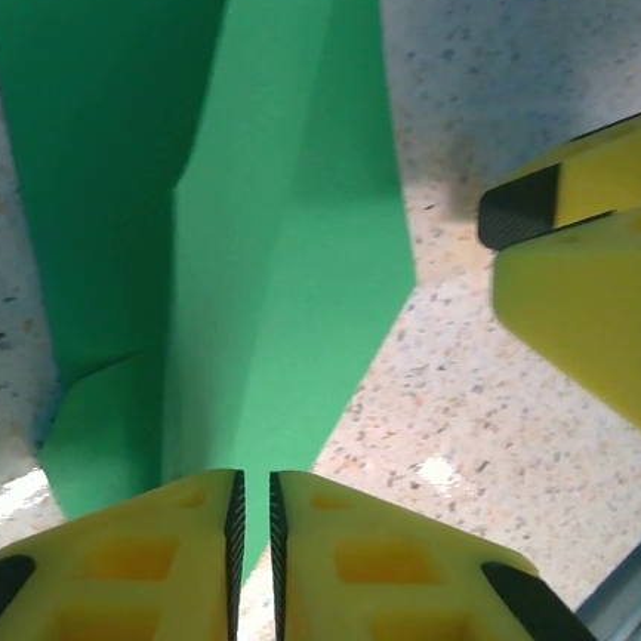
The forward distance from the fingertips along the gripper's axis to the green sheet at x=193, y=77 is 5.5 centimeters.
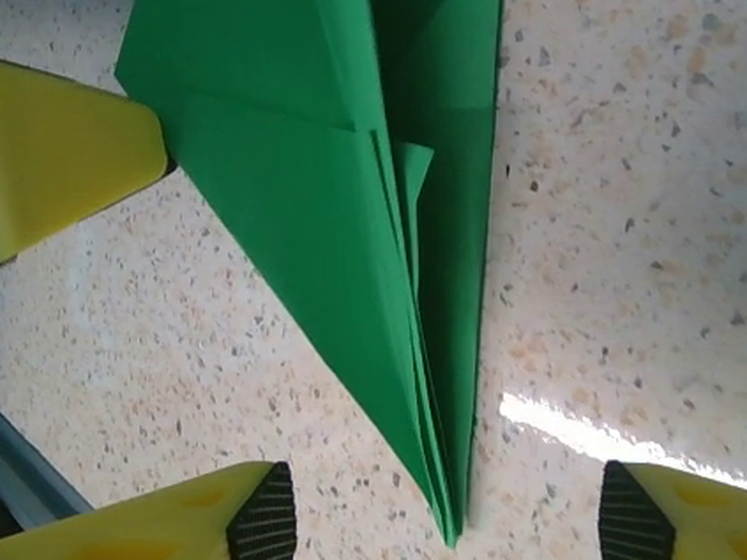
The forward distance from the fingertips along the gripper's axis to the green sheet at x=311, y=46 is 8.6 centimeters.
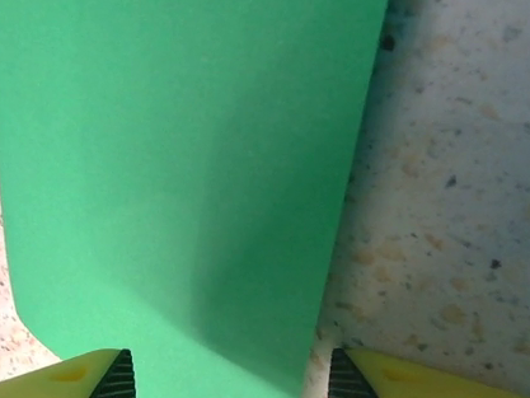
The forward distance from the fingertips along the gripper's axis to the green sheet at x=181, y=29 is 2.4 centimeters.
